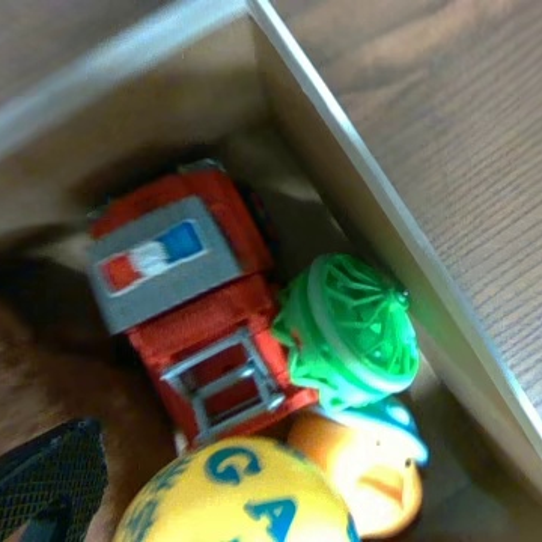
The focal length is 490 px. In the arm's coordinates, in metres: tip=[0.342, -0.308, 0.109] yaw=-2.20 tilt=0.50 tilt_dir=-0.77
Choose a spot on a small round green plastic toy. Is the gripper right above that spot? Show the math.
Small round green plastic toy: pixel (342, 325)
Going straight down, the gripper lands at: (314, 391)
Offset right in the picture ≈ 0.008 m
Offset up in the picture ≈ 0.019 m
Picture right, in the arm's axes = (cos(yaw), sin(yaw)) = (cos(-2.20), sin(-2.20)) = (-0.589, -0.808)
Picture up, in the arm's axes = (-sin(yaw), cos(yaw)) = (0.808, -0.589)
Move = offset right · picture right + offset up · picture up = 0.008 · (-0.589, -0.808) + 0.019 · (0.808, -0.589) = (0.011, -0.018) m
New position = tip + move = (0.342, -0.308) + (0.011, -0.018) = (0.353, -0.326) m
Distance to move = √(0.011² + (-0.018)²) = 0.021 m
Lined up (within 0.02 m)? 0.021 ≥ 0.02, so no
